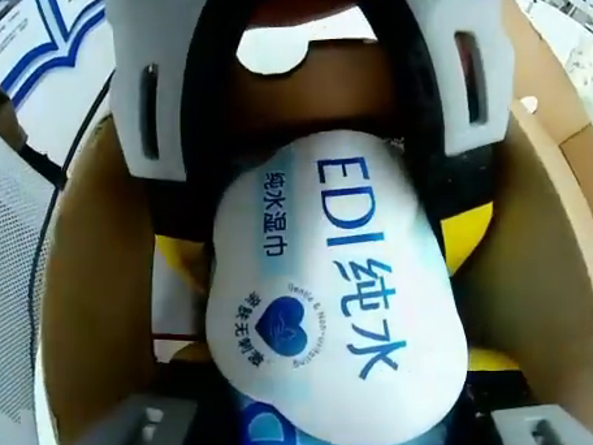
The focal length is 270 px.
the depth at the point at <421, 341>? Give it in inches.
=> ~2.5 in.
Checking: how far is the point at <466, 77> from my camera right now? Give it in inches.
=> ~2.1 in.
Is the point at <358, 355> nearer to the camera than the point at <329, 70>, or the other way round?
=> The point at <358, 355>.
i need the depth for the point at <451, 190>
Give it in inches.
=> ~2.9 in.
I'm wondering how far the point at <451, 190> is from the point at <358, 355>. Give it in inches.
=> ~2.2 in.
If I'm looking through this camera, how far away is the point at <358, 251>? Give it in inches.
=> ~3.1 in.
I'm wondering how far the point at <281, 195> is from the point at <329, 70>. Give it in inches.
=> ~2.1 in.
